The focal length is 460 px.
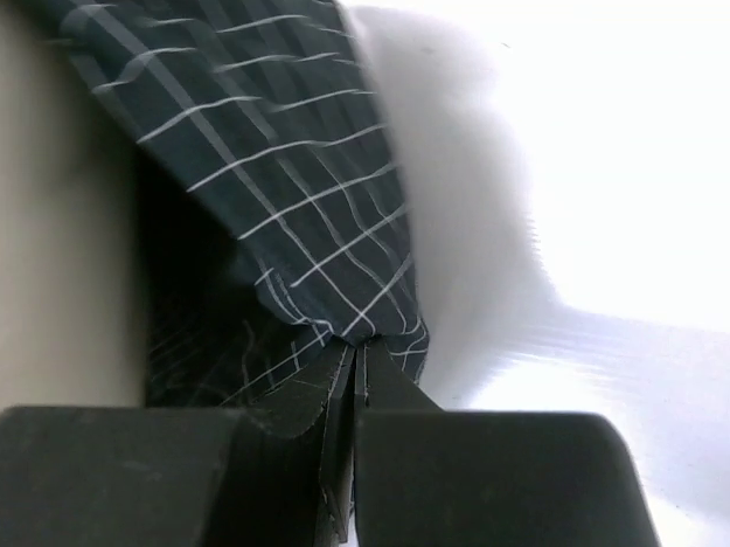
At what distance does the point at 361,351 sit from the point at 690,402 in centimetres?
15.5

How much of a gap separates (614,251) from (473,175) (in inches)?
2.96

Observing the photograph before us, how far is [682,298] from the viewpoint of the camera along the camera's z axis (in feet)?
0.602

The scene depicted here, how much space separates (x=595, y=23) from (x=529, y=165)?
65 mm

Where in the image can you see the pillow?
(53,229)

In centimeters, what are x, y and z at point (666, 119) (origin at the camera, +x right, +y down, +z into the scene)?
(12.4, -6.3, 18.4)

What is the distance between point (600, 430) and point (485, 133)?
0.213 m

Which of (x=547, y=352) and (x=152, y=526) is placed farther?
(x=547, y=352)

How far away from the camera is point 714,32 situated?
17.4 centimetres

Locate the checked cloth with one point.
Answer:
(275, 171)

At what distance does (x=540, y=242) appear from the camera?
8.40 inches

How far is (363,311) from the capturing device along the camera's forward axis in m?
0.144

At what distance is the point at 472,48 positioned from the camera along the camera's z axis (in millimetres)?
226

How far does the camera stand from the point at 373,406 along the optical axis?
0.080m

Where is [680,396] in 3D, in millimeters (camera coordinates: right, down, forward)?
(131, 51, 186)

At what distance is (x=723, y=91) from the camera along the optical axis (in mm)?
173

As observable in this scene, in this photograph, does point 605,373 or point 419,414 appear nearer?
point 419,414

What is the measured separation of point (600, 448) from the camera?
32 mm

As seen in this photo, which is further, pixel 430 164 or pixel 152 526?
pixel 430 164
